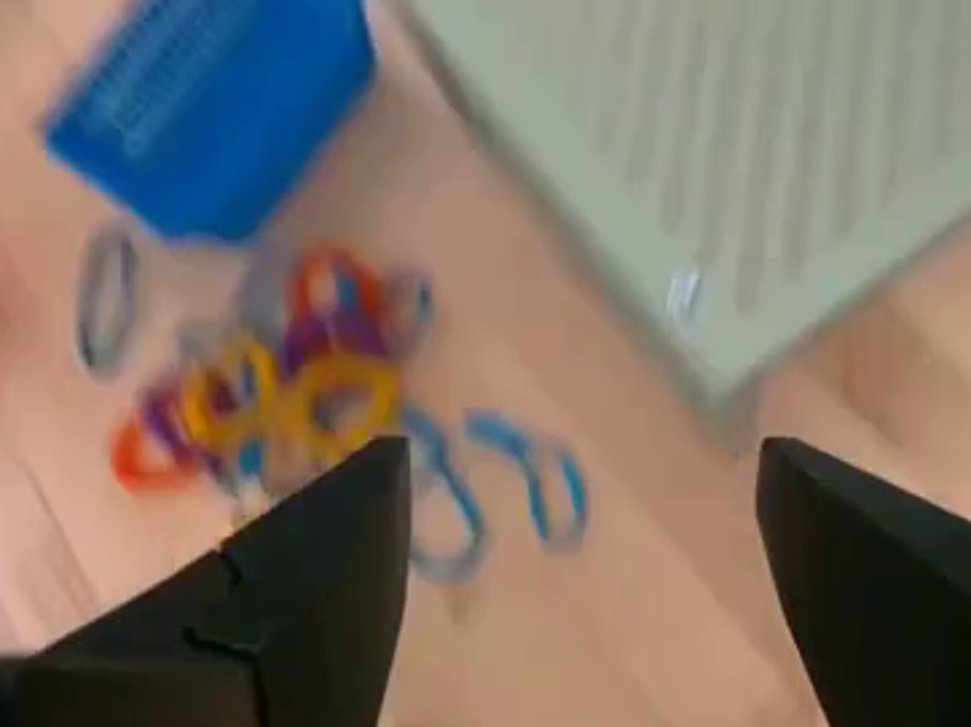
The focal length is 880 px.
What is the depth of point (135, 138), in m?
0.47
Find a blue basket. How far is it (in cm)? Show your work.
Position in the image: (191, 122)
Opposite edges: (131, 15), (314, 151)
Span in the image = sqrt((314 - 131)^2 + (151 - 15)^2) = 228 px
True span: about 11.7 cm
Depth = focal length * true span / span in the image = 880 * 11.7 / 228 = 45.2 cm
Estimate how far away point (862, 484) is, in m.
0.09
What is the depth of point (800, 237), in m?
0.23
